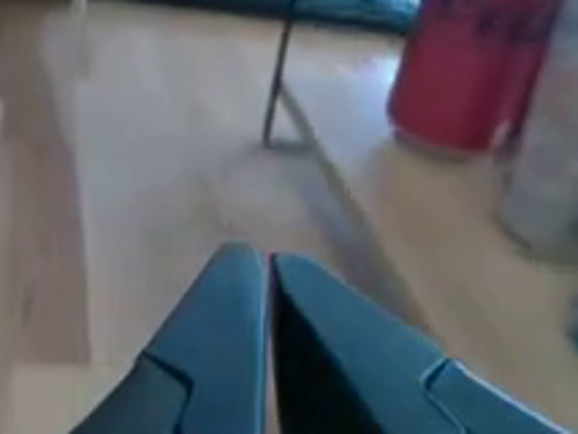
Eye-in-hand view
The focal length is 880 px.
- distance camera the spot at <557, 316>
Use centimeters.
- 36.8 centimeters
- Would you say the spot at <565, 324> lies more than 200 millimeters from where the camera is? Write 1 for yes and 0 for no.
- 1
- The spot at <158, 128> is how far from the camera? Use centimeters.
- 52.6 centimeters
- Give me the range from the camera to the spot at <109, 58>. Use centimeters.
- 60.4 centimeters
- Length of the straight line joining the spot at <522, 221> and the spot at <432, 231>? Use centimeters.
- 3.9 centimeters
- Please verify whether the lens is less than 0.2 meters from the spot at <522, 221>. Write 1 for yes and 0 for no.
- 0
